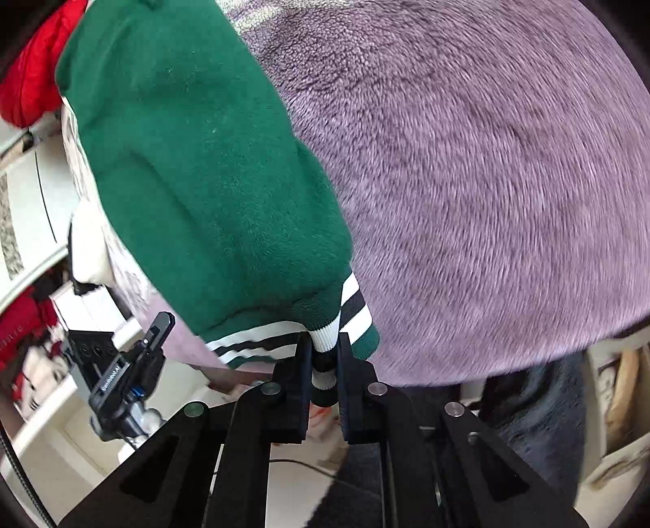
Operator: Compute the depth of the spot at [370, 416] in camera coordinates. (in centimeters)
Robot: 6.4 cm
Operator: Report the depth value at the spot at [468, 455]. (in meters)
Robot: 0.040 m
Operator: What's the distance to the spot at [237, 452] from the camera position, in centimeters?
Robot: 4.5 cm
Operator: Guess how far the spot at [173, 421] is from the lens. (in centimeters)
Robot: 5.3 cm
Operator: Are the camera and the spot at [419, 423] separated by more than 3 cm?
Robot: yes
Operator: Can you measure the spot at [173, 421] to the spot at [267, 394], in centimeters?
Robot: 3.1 cm
